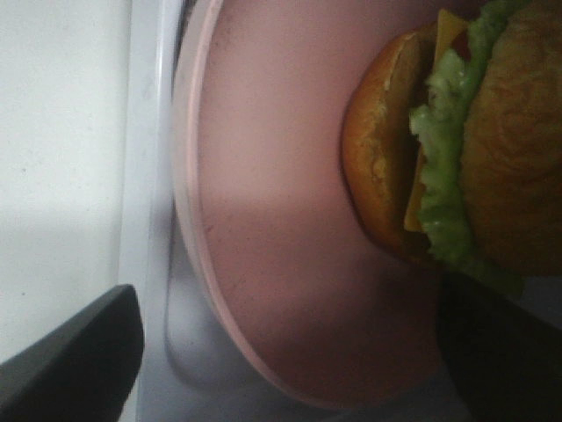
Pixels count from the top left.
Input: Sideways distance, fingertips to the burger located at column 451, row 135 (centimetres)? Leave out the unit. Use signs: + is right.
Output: 5.4
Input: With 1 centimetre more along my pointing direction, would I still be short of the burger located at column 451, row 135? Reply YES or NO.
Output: YES.
